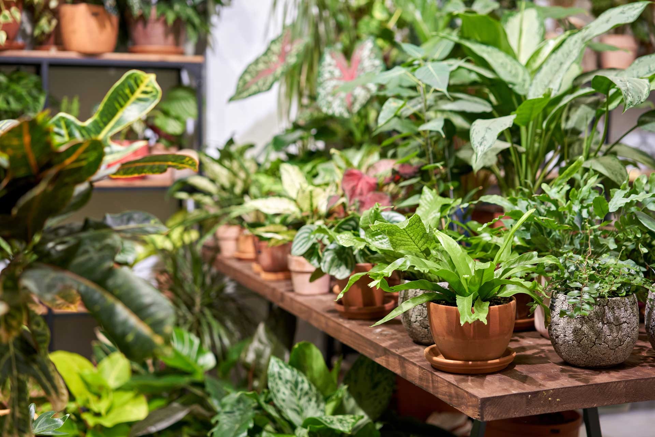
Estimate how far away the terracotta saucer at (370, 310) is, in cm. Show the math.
Edges: (335, 307), (396, 306)
True span: about 15.6 cm
Apparent span = sqrt((396 - 335)^2 + (307 - 306)^2) = 61 px
Focal length: about 610 px
Depth = focal length * true span / apparent span = 610 * 15.6 / 61 = 156.0 cm
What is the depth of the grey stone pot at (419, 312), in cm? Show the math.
Edges: (422, 289), (422, 345)
True span: about 11.8 cm
Apparent span = 345 - 289 = 56 px
Depth = focal length * true span / apparent span = 610 * 11.8 / 56 = 128.5 cm
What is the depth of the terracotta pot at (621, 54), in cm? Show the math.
Edges: (600, 53), (636, 53)
True span: about 17.7 cm
Apparent span = 636 - 600 = 36 px
Depth = focal length * true span / apparent span = 610 * 17.7 / 36 = 299.9 cm
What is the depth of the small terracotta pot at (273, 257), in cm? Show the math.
Edges: (255, 247), (290, 247)
True span: about 12.0 cm
Apparent span = 290 - 255 = 35 px
Depth = focal length * true span / apparent span = 610 * 12.0 / 35 = 209.1 cm
